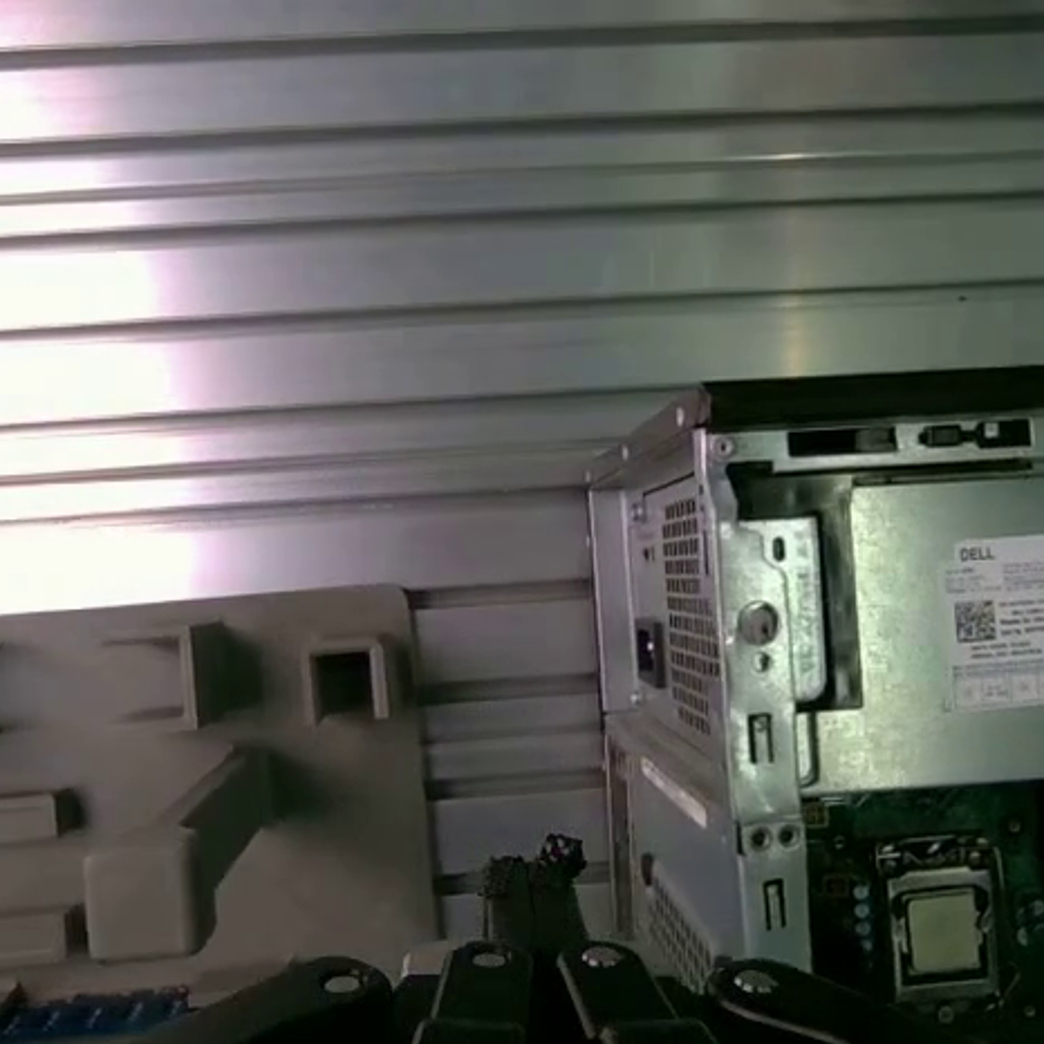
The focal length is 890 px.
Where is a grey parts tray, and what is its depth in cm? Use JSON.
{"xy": [202, 805], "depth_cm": 26.8}
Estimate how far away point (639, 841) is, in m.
0.306
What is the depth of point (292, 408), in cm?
37.0
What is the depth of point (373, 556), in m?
0.369
